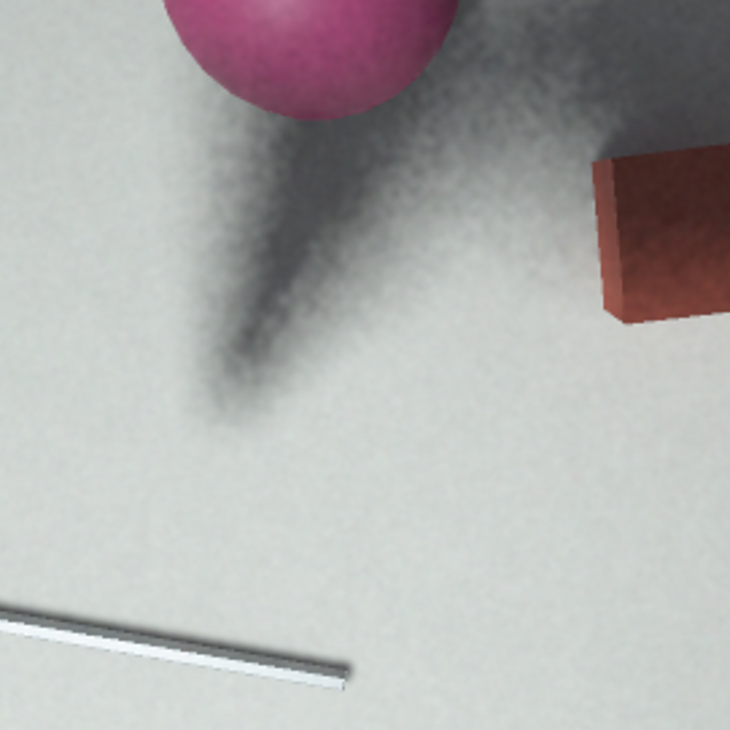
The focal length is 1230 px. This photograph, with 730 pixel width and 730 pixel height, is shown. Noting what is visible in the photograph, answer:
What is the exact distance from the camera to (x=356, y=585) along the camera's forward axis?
19.7cm

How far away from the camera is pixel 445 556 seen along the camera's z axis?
7.70 inches

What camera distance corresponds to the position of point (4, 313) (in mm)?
194

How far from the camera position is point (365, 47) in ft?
0.50

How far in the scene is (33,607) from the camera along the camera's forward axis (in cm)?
20.1

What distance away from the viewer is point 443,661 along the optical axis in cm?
19.8

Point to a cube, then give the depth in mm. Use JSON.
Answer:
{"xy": [690, 230], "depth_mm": 165}

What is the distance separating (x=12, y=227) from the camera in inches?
7.57
